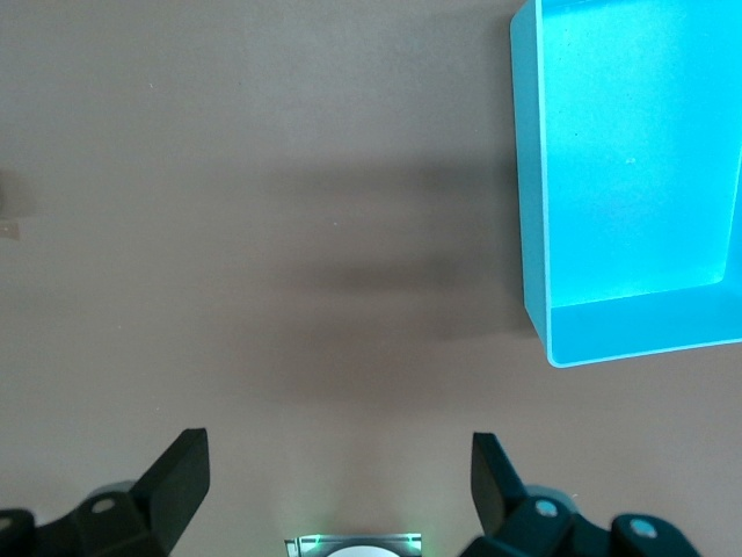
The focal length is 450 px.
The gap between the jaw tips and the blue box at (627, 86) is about 44.0 centimeters.
